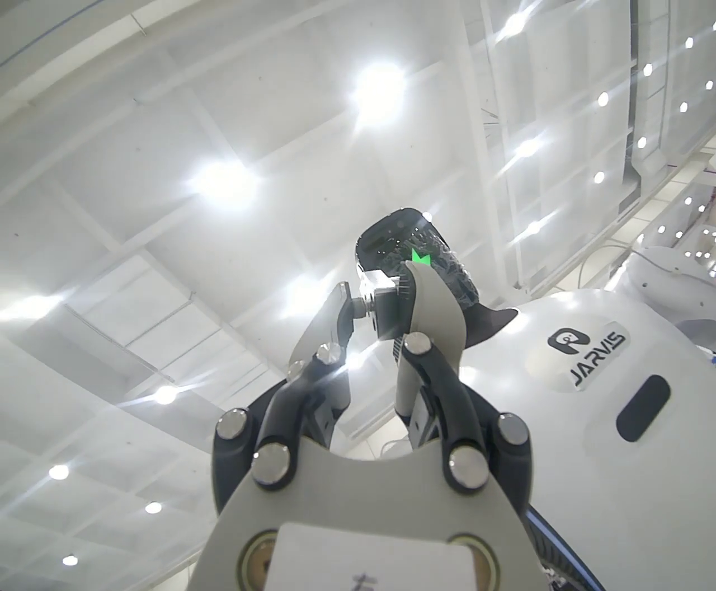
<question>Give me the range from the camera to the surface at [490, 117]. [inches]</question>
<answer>The distance between the lens and the surface at [490, 117] is 126 in.</answer>
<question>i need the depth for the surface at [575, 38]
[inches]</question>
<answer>Looking through the camera, the surface at [575, 38] is about 118 in away.</answer>
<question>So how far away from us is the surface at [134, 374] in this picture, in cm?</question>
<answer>The surface at [134, 374] is at a depth of 352 cm.</answer>
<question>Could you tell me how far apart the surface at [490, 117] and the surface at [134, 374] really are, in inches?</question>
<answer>The distance separating the surface at [490, 117] and the surface at [134, 374] is roughly 231 in.</answer>
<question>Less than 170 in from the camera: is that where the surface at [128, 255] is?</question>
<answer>yes</answer>
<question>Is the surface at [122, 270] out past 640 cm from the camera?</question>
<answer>no</answer>
